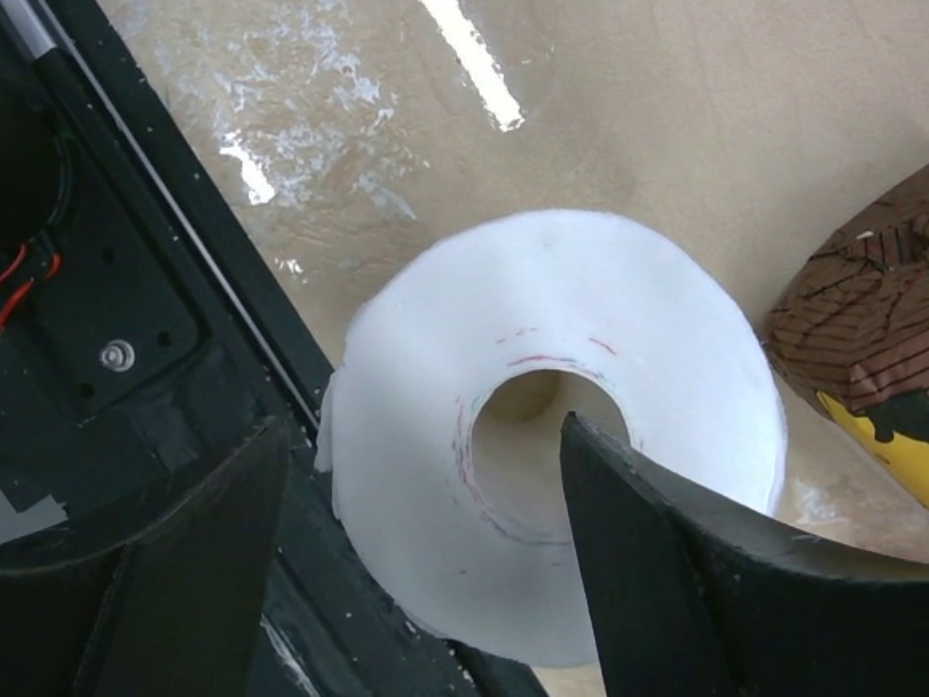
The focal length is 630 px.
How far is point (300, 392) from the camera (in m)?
0.267
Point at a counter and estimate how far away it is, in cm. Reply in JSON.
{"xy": [674, 101], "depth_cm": 24.6}
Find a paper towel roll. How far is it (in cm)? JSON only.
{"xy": [432, 302], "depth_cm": 15.0}
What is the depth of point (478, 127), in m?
0.250
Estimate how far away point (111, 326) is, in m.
0.256
